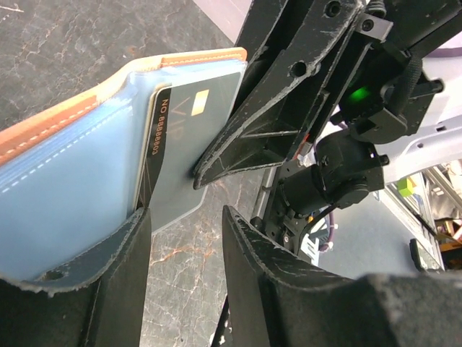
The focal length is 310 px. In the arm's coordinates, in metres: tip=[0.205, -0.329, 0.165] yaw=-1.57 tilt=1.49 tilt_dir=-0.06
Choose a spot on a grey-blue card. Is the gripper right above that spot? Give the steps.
Grey-blue card: at (196, 130)
Spot straight below the gripper: (83, 284)
Error right in the picture ≈ -0.010 m (measured parallel to the ground, though from here the point appears right of the landing spot)
Error up in the picture ≈ 0.029 m
Picture right, in the arm's axes = (cos(yaw), sin(yaw)) = (cos(-1.57), sin(-1.57)) = (0.001, -1.000)
Picture up, in the arm's axes = (-sin(yaw), cos(yaw)) = (1.000, 0.001)
Move = error right × picture right + error up × picture up = -0.010 × (0.001, -1.000) + 0.029 × (1.000, 0.001) = (0.029, 0.010) m
Goal = tip + move = (0.205, -0.329) + (0.029, 0.010) = (0.234, -0.319) m
Length of the move = √(0.029² + 0.010²) = 0.031 m
Lined up (within 0.02 m)? 0.031 ≥ 0.02, so no
